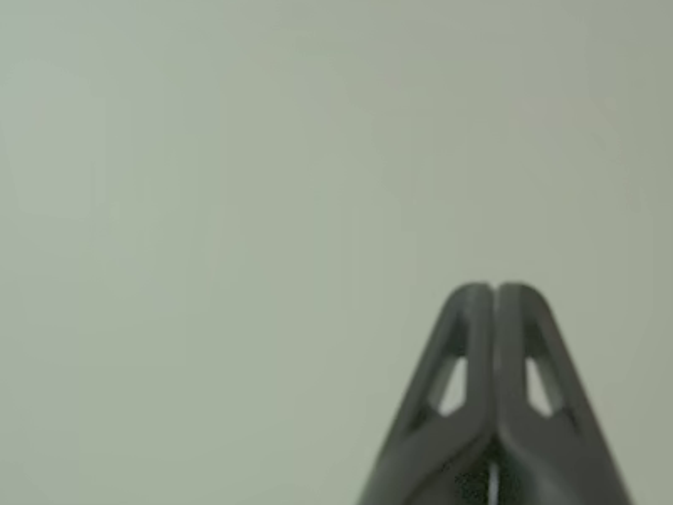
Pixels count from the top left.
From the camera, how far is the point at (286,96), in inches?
26.2 inches
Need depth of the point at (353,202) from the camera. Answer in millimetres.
693 millimetres
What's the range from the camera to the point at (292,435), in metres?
0.801 metres
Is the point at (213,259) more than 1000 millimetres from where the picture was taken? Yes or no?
No
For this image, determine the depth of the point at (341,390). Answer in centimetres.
77.2 centimetres
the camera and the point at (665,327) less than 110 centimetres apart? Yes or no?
Yes
